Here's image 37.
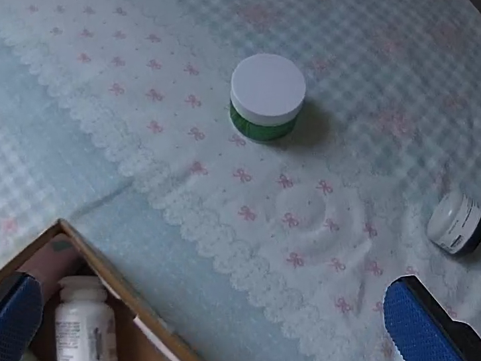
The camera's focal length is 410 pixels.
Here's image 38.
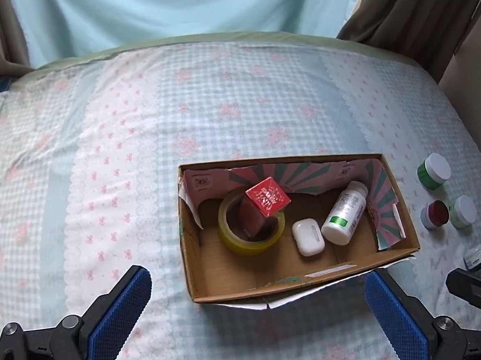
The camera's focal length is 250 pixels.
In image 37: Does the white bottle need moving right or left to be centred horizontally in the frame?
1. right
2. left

1.

